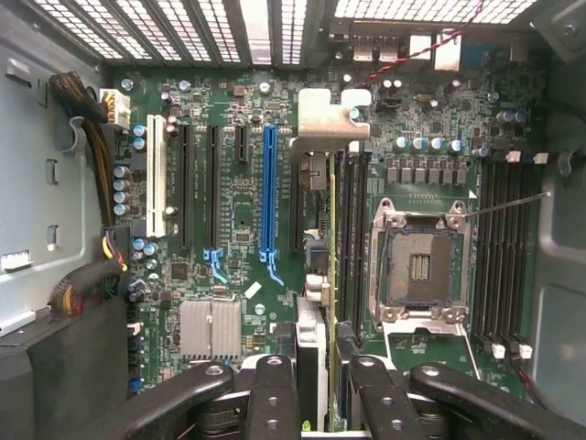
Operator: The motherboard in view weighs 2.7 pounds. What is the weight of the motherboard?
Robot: 2.7 pounds
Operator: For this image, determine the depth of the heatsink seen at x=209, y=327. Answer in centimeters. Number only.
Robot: 26.8
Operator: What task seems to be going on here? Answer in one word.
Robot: Assembly
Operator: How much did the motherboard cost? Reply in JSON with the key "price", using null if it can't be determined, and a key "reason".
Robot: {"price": null, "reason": "The photo doesn't show what the motherboard cost."}
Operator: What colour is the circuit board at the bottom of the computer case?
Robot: Green
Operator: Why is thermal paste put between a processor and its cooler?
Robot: It fills tiny air gaps so that heat passes more easily from the processor to the cooler.
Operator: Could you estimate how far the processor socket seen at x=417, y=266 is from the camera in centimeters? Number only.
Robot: 27.6
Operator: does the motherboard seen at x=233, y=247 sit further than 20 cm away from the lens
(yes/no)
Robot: Yes.
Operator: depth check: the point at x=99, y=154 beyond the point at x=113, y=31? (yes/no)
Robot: Yes.
